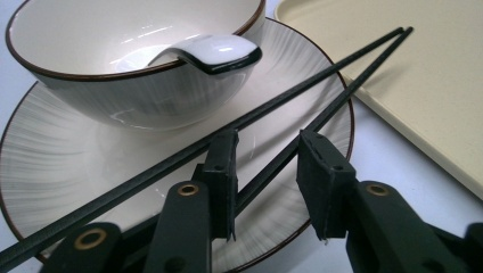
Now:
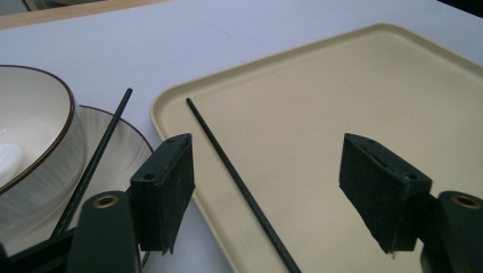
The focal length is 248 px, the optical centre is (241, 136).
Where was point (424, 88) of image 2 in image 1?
out of view
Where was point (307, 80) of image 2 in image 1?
out of view
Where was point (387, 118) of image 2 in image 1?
out of view
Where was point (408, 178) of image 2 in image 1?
on the gripper
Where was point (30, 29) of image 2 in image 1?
out of view
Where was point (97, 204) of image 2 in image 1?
on the gripper
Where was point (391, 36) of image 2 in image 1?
out of view
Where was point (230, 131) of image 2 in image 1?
[361, 36]
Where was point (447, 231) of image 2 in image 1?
on the gripper
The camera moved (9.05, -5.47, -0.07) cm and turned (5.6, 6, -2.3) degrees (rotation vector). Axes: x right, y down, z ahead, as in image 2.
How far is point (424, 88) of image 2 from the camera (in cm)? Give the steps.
Match in image 1: out of view, so can't triangulate
Depth ≈ 28.4 cm
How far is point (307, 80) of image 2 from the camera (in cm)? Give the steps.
Match in image 1: out of view, so can't triangulate
Depth ≈ 27.8 cm
